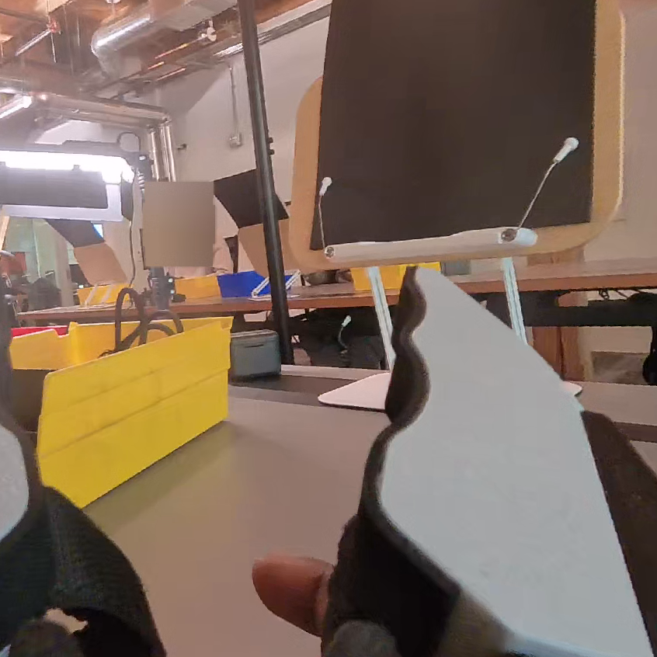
[request] I'm checking: the black lamp pole seen at (258, 122) further than 200 in from the camera?
A. No
B. Yes
[reply] A
[request] I'm checking: the white stand seen at (438, 245) further than 60 in from the camera?
A. Yes
B. No
[reply] B
[request] I'm checking: the grey table seen at (265, 485) further than 10 in from the camera?
A. No
B. Yes
[reply] B
